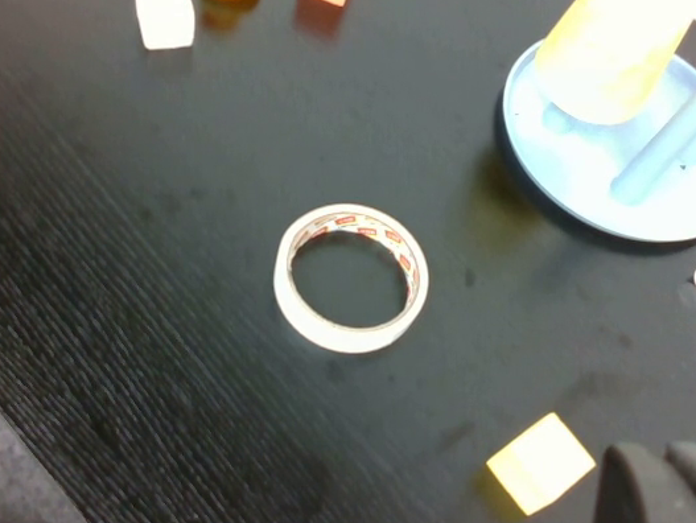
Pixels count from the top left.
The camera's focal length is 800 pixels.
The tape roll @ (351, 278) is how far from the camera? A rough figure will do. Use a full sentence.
Looking through the camera, the tape roll @ (351, 278) is about 50 centimeters away.
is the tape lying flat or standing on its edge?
it's lying flat on the dark surface.
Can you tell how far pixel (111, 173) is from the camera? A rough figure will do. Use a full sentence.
Pixel (111, 173) lies at roughly 49 centimeters from the camera.
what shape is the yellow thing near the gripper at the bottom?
it's shaped like a cube.
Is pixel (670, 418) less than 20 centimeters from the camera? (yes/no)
no
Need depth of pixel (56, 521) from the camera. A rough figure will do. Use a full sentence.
In this image, the depth of pixel (56, 521) is roughly 94 centimeters.
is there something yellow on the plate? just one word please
yes
